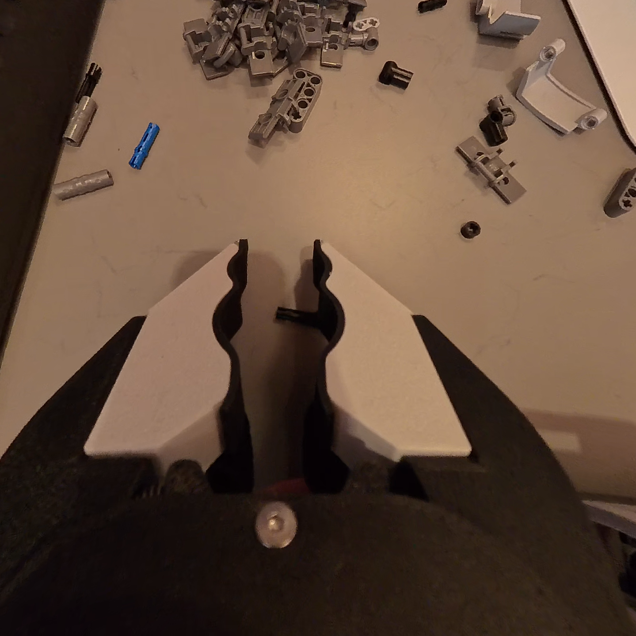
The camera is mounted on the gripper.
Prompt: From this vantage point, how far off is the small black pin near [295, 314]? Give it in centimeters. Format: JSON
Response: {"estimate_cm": 15.0}

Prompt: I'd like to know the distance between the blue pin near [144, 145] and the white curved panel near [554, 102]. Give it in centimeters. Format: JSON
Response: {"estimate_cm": 21.2}

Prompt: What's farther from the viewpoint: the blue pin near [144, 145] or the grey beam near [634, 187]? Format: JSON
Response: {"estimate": "grey beam"}

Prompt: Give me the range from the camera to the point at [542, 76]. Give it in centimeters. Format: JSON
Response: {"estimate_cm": 19.3}

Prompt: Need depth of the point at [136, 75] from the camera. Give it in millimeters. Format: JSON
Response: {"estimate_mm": 160}

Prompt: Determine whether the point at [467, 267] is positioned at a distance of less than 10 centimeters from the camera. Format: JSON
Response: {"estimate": false}

